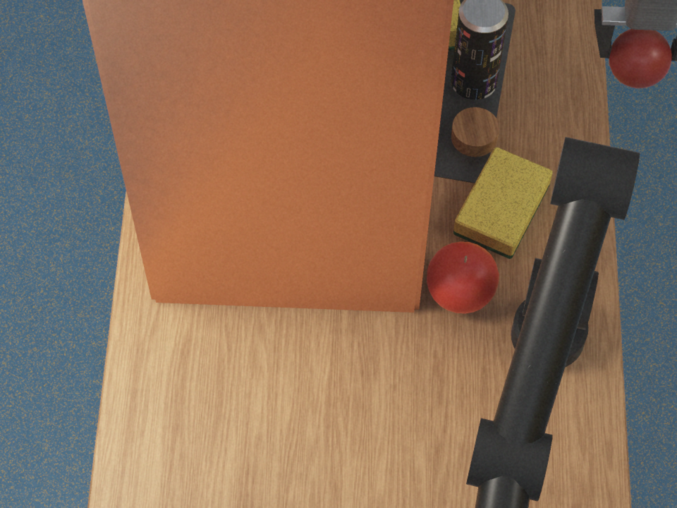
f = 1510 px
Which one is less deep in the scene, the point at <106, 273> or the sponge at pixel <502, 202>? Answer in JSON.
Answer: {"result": "sponge at pixel <502, 202>"}
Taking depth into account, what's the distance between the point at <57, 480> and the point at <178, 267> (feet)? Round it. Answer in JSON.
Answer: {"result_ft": 3}
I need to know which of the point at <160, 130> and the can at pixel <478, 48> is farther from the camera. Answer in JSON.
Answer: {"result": "can at pixel <478, 48>"}
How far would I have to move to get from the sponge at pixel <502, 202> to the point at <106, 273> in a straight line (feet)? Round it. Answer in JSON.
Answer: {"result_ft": 3}
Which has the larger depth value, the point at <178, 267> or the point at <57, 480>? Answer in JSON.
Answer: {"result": "point at <57, 480>"}
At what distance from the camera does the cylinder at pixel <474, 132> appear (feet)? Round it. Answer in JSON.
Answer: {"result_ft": 5}
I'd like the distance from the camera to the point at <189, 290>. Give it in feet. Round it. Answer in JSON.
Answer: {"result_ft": 5}
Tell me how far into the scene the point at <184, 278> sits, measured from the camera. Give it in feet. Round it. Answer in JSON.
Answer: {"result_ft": 5}
